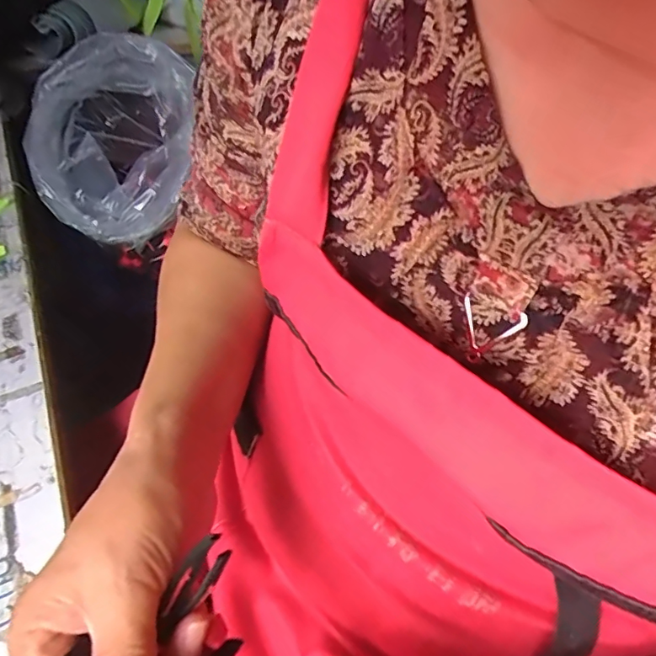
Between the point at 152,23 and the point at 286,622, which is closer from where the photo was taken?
the point at 286,622

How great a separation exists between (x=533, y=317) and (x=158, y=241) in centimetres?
60.4

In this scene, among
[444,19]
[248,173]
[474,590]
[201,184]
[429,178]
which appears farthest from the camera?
[201,184]

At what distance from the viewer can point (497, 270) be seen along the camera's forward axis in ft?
0.596

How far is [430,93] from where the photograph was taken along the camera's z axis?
17.9 cm

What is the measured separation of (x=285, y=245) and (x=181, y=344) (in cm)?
11.9

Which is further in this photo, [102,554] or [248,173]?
[248,173]

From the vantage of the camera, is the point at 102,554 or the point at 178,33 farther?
the point at 178,33

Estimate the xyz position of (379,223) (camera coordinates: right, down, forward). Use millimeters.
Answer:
(21, -42, 203)

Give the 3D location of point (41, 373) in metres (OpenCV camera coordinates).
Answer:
(-0.240, 0.038, 0.420)

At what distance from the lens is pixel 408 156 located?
192 millimetres

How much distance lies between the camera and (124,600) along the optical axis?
0.191 m

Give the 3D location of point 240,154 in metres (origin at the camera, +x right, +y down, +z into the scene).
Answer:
(-0.048, -0.095, 0.277)

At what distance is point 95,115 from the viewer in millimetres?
698

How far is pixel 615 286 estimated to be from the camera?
0.537 ft

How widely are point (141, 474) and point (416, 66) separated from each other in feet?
0.663

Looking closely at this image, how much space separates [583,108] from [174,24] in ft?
4.063

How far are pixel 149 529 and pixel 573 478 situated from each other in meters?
0.163

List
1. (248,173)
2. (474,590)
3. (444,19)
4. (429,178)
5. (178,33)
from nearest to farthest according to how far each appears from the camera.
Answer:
(444,19)
(429,178)
(474,590)
(248,173)
(178,33)

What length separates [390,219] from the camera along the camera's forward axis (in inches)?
7.92

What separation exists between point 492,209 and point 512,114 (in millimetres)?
34

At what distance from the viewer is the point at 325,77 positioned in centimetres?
18.9

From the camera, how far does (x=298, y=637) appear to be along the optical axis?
322 millimetres
